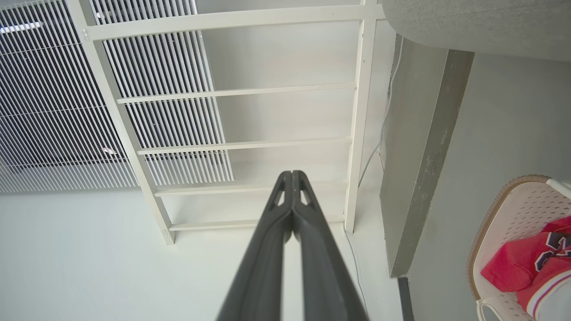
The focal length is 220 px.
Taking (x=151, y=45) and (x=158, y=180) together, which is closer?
(x=151, y=45)

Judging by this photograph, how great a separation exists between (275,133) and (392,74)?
0.562m

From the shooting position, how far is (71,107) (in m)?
0.908

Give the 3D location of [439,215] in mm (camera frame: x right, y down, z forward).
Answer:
(520, 186, 729)

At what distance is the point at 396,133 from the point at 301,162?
18.05 inches

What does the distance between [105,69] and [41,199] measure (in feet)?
3.473

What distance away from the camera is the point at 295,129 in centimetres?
106.3

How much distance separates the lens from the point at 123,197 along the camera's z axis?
1172 mm

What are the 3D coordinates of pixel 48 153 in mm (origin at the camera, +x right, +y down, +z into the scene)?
(-1184, -34, 1041)

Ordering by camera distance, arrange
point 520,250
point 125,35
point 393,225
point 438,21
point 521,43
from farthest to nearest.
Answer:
point 393,225
point 125,35
point 520,250
point 438,21
point 521,43

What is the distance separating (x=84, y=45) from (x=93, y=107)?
1.080 ft

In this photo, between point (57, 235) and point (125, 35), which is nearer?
point (125, 35)

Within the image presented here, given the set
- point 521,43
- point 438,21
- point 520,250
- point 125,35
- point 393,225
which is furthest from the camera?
point 393,225

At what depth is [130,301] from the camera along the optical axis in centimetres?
100.1

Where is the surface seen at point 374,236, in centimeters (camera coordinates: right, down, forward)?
(41.5, 36.0, 101.9)

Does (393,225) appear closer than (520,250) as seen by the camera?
No

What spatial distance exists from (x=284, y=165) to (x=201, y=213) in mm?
483

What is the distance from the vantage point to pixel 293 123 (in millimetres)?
1048

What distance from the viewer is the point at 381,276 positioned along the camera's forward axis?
97.2 cm

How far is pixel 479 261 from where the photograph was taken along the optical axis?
41.3 centimetres

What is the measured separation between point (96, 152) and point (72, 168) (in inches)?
8.05

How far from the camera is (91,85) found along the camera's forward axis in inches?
33.66

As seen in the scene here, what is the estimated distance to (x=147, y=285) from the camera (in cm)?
102.4
